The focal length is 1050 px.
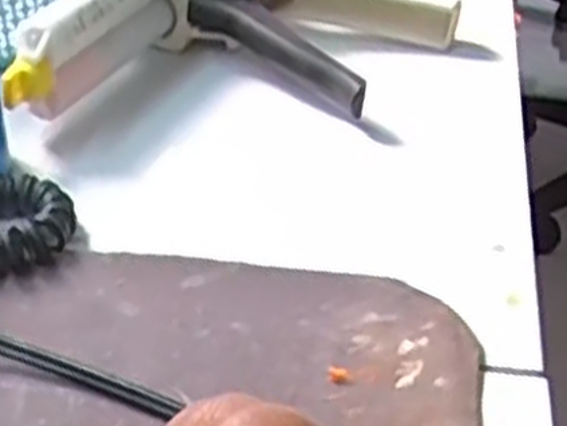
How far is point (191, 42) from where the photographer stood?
1.630 feet

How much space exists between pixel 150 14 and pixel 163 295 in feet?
0.611

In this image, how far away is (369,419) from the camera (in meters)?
0.296

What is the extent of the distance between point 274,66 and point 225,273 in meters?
0.137

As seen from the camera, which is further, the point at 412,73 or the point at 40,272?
the point at 412,73

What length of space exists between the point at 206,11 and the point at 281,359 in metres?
0.212

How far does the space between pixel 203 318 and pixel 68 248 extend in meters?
0.064

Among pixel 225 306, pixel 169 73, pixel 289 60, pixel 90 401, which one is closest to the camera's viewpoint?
pixel 90 401

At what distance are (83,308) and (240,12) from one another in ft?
0.590

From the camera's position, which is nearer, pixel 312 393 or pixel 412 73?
pixel 312 393

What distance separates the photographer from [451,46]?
0.486m

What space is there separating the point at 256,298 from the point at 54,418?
0.077 m

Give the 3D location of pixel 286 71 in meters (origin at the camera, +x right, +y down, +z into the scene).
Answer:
(0.001, -0.061, 0.450)

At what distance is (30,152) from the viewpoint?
1.405ft

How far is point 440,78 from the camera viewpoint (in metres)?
0.498

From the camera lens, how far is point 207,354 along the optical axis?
0.320 meters

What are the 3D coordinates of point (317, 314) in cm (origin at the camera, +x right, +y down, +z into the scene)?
(1.1, 3.2, 33.3)

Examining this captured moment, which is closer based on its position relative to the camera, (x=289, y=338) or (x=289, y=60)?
(x=289, y=338)

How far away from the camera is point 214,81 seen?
48.0 cm

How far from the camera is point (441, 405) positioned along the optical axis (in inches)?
11.82

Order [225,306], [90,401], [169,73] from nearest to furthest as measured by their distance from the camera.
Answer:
[90,401] → [225,306] → [169,73]

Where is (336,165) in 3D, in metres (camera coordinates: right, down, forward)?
(0.023, -0.021, 0.458)

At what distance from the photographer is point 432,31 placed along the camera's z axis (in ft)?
1.582
